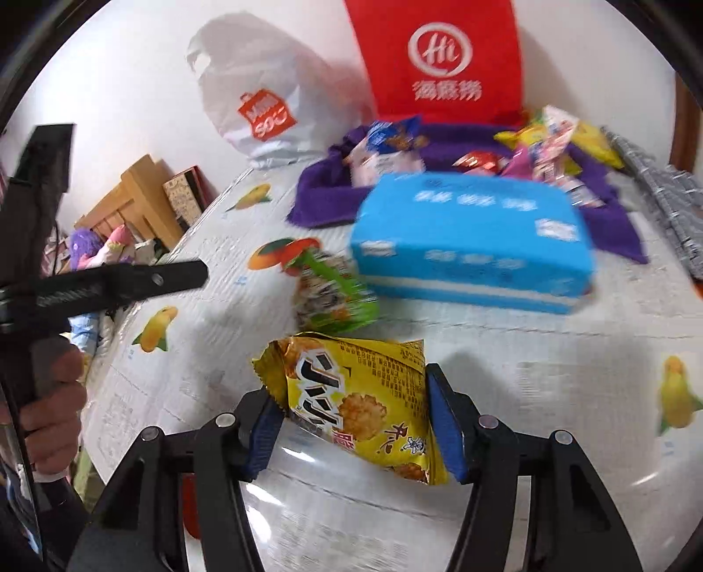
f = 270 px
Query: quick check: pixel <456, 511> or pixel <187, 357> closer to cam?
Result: pixel <456, 511>
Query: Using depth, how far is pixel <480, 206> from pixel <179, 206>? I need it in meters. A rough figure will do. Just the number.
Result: 0.89
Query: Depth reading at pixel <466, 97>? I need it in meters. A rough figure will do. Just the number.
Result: 0.28
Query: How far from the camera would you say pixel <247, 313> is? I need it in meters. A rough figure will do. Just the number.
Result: 0.22
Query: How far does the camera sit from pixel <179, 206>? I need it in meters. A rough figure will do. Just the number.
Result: 0.70
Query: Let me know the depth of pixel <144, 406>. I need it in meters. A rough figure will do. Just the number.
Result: 0.18
